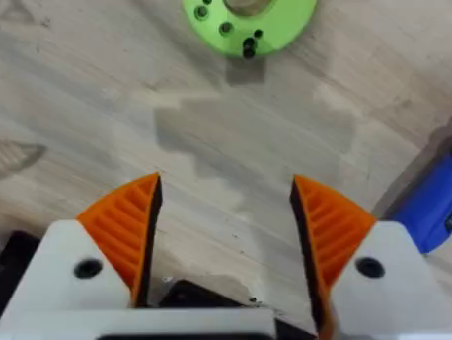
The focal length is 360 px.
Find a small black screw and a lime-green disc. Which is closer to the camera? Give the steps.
Small black screw: pixel (88, 268), depth: about 13.0 cm
Lime-green disc: pixel (269, 29), depth: about 24.1 cm
Depths: 13.0 < 24.1
Answer: small black screw
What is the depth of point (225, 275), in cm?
38.5
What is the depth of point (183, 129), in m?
0.300
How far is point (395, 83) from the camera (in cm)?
28.0
